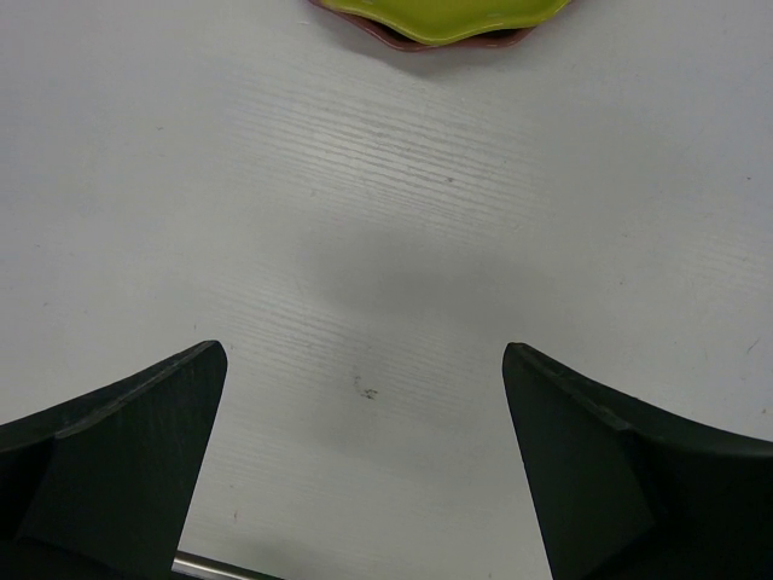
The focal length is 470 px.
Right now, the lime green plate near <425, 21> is 156 millimetres from the gripper tips.
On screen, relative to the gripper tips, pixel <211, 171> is higher.
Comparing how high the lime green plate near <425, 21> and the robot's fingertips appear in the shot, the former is higher.
